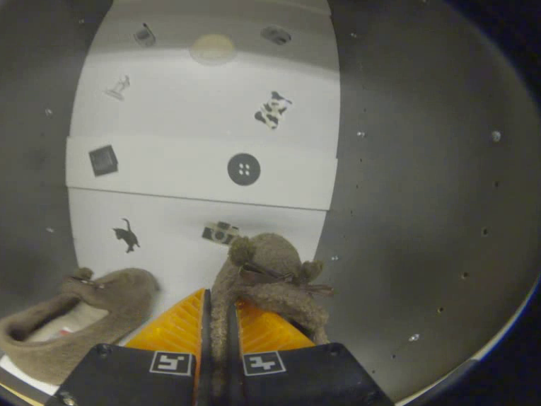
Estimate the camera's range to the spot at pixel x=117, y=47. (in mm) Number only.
192
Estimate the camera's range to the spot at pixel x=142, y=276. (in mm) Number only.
241
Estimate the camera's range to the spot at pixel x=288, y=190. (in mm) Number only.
282
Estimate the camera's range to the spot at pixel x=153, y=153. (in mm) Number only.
238
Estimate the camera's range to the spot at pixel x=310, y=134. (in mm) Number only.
277
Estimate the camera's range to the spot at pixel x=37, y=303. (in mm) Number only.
135
